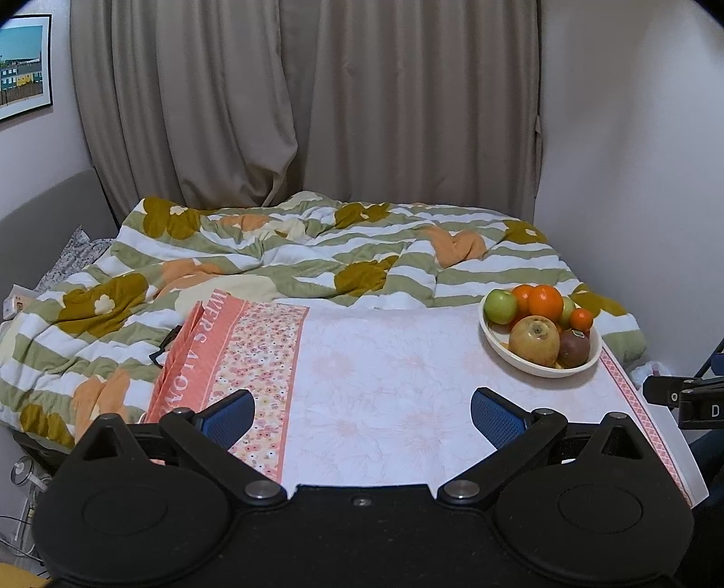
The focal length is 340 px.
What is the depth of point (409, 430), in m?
0.355
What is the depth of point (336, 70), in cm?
112.7
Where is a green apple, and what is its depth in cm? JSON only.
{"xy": [501, 305], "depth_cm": 45.1}
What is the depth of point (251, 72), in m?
1.025
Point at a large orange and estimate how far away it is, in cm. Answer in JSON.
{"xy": [544, 299], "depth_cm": 41.9}
